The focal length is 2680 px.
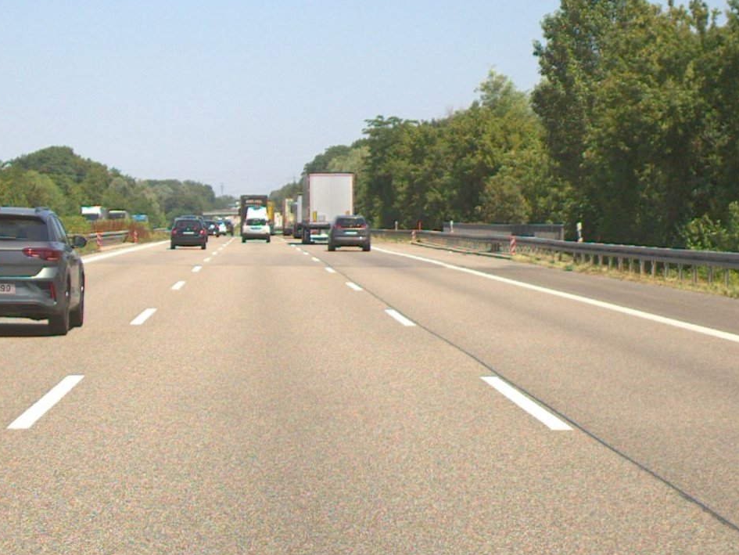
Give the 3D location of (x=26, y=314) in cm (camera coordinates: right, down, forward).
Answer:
(-385, 41, 3001)

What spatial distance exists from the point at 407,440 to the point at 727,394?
5553mm

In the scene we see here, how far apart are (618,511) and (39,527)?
2967mm

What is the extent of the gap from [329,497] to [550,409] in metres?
6.21

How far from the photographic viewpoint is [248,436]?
58.5 ft

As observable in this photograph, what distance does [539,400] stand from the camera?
2144 centimetres

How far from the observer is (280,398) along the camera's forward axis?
2144 centimetres

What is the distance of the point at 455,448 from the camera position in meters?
17.2

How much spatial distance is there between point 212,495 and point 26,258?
52.7 ft

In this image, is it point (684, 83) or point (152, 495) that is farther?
point (684, 83)

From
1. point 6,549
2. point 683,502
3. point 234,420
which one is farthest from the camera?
point 234,420

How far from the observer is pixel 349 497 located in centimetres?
1415

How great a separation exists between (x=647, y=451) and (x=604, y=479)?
1806 mm

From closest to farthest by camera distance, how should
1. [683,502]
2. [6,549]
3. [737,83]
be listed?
[6,549] → [683,502] → [737,83]

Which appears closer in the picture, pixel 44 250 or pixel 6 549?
pixel 6 549

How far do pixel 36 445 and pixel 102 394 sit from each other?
4.61m

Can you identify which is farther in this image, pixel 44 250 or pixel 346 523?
pixel 44 250

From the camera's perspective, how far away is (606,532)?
1268cm

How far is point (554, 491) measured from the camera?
14.5 meters

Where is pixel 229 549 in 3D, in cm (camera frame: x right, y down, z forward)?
(-62, 120, 1194)

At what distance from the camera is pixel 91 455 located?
16443 mm

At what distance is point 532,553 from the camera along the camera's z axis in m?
12.0

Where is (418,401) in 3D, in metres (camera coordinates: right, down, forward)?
(0.39, 0.97, 21.06)
